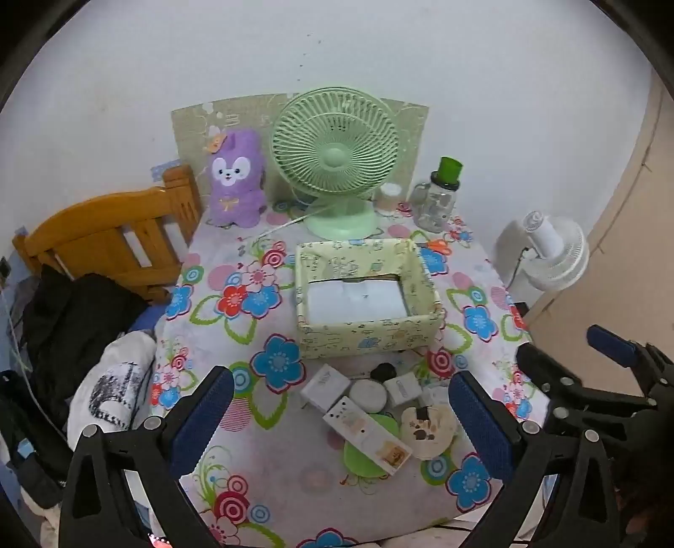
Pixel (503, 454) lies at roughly six centimetres from the camera.
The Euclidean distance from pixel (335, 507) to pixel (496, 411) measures thirty centimetres.
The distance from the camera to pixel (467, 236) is sixty-one centimetres.
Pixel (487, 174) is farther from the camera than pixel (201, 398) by fifty-four centimetres.
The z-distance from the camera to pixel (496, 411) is seven centimetres.
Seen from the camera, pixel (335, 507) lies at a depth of twenty-five centimetres.
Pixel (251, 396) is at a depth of thirty-four centimetres.
